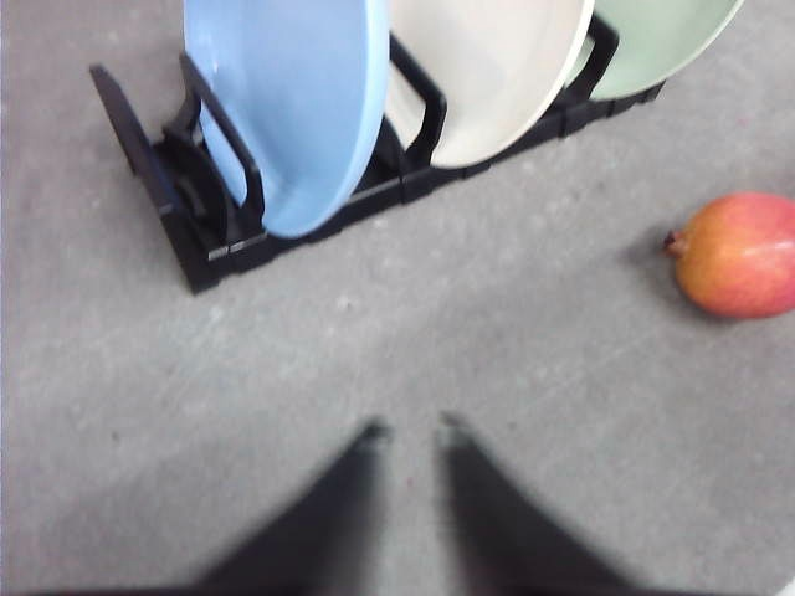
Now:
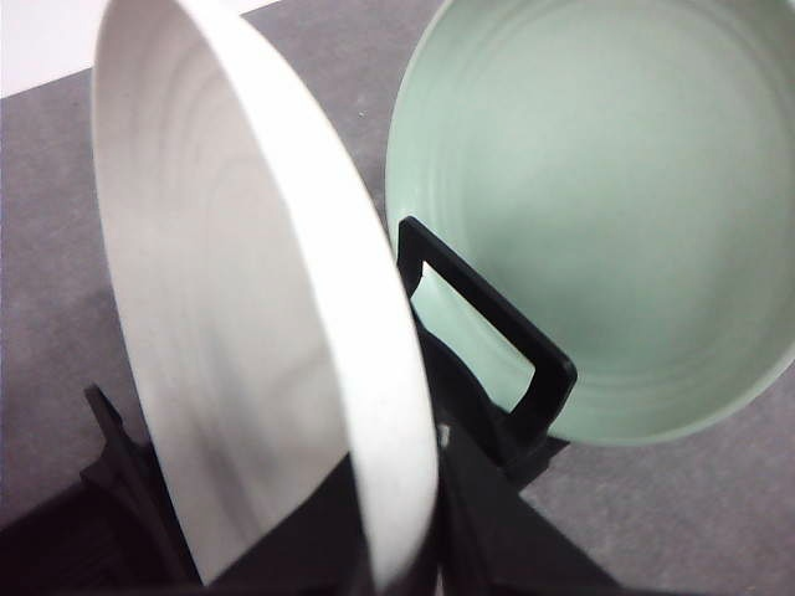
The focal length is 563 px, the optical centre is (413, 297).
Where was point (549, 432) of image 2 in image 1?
[590, 96]
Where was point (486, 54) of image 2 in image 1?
out of view
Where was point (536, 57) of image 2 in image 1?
out of view
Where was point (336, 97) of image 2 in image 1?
out of view
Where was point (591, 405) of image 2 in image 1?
[618, 78]
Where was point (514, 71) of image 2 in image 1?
out of view
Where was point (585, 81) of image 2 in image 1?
out of view
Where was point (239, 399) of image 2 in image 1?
[441, 20]
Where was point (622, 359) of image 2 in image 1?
[640, 52]
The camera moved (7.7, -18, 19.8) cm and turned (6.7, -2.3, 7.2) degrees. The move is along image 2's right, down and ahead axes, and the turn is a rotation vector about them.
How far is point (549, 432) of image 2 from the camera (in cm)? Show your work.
Same point in image 1: (590, 96)
Lens distortion: small
Without the rotation = (590, 96) rotated by (-6.7, 2.3, -7.2) degrees = (586, 144)
Parallax in y = 144 - 432 = -288 px
Pixels from centre = 144 - 297 = -153 px
Depth = (focal length · move down - pixels from centre · move ahead) / parallax = (563 · (-18) - (-153) · 19.8) / (-288) = (-10134 - (-3029.4)) / (-288) = -7104.6 / (-288) = 24.7 cm
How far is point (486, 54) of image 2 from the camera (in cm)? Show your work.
Same point in image 1: out of view, so can't triangulate
Estimated depth ≈ 26.2 cm
